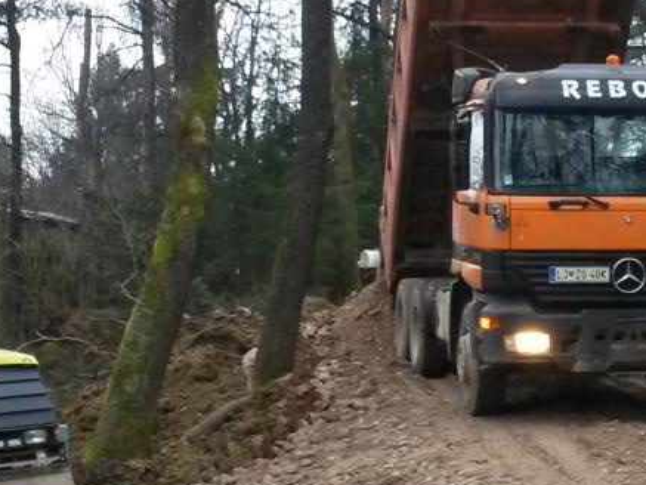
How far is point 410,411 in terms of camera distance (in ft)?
43.0

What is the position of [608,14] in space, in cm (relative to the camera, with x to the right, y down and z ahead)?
(265, -212, 1395)

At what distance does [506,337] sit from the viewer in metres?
11.5

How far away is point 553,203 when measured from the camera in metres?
11.4

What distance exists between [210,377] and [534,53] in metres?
4.78

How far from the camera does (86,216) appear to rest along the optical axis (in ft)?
87.5

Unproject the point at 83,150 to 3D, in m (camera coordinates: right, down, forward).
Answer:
(-5.46, -2.16, 36.16)

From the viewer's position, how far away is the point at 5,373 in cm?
939

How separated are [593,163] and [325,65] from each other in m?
3.45

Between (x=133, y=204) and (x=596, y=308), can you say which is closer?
(x=596, y=308)

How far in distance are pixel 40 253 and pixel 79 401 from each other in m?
9.13

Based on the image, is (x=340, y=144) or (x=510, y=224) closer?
(x=510, y=224)

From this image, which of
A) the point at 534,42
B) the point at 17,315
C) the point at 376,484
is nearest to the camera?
the point at 376,484

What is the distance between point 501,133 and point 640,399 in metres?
2.83

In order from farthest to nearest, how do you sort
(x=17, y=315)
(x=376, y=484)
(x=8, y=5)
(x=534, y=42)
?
1. (x=8, y=5)
2. (x=17, y=315)
3. (x=534, y=42)
4. (x=376, y=484)

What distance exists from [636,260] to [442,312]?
3111mm

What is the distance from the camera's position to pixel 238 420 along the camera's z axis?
1296cm

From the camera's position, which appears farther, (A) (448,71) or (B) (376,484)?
(A) (448,71)

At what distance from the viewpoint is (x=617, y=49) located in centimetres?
1414

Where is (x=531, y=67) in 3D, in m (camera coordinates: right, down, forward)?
(1.97, -1.66, 14.35)

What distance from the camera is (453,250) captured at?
1371 cm

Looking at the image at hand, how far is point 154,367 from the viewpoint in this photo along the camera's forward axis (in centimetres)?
1145

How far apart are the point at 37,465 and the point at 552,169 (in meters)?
4.54
